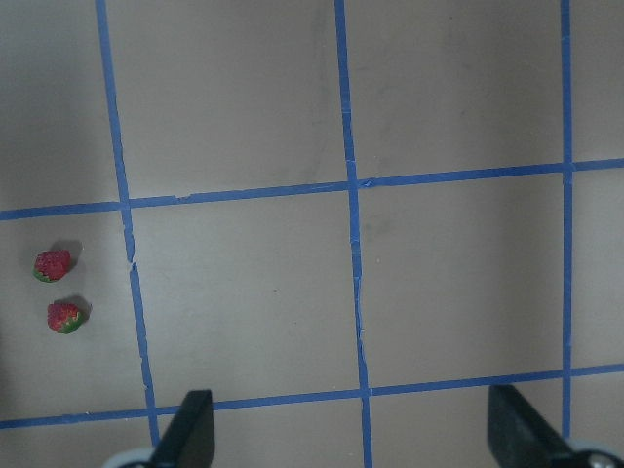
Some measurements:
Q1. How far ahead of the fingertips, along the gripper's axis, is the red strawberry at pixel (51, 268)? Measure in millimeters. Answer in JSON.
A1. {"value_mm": 298}

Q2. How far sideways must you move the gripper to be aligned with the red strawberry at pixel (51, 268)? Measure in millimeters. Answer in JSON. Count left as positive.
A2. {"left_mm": 283}

